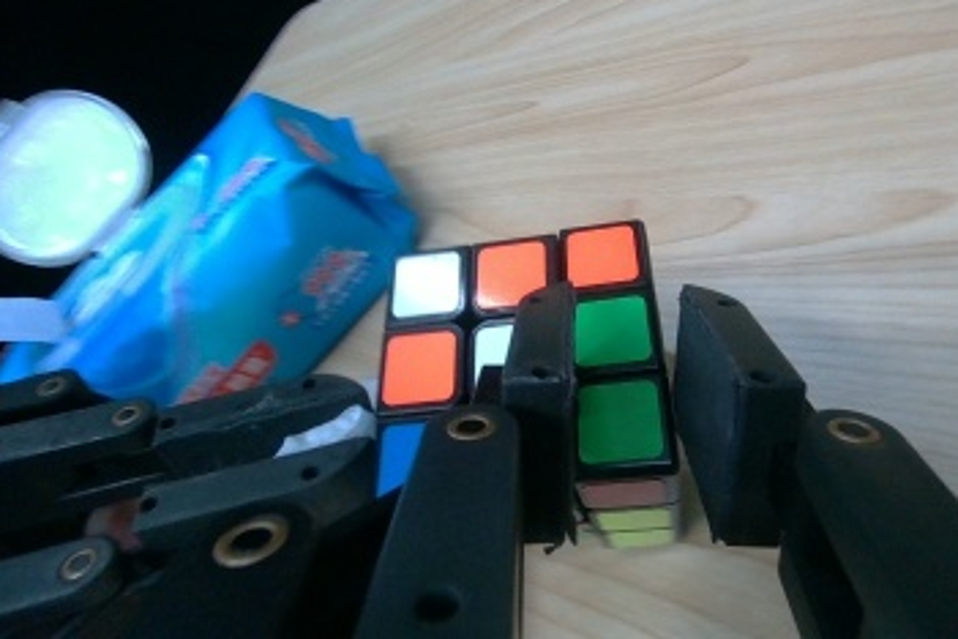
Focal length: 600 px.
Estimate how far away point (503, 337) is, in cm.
10.4
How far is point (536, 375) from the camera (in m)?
0.075
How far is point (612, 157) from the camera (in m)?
0.221
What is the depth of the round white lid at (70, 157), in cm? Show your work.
Actual span ≈ 8.1 cm
Edge pixels: (70, 91), (70, 263)
Span in the image = 263 − 91 = 172 px
Distance from the camera = focal length × actual span ÷ span in the image = 600 × 8.1 ÷ 172 = 28.3 cm
